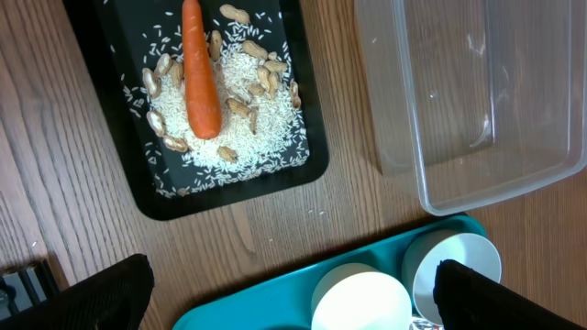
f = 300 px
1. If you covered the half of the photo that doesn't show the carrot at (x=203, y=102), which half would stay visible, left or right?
left
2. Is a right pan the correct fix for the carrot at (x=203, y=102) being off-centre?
no
